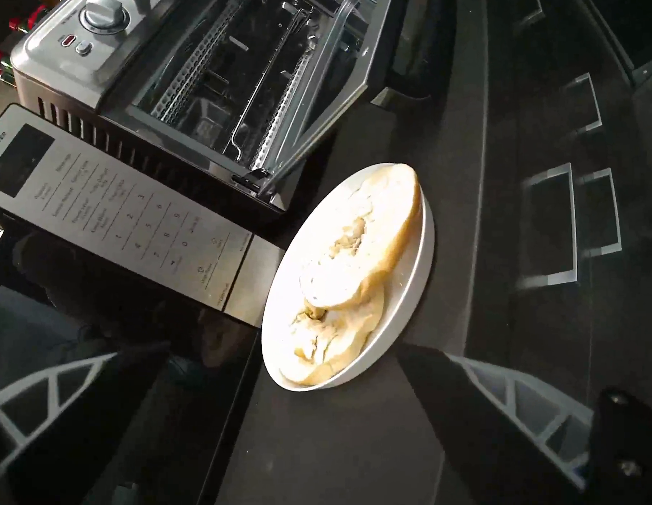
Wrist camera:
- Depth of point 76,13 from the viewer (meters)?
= 0.284
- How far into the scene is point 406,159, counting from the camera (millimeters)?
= 289
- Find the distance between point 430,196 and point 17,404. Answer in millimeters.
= 241
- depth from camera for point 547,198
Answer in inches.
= 10.9
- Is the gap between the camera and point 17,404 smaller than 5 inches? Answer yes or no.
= Yes.
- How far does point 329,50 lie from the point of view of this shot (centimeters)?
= 45.8
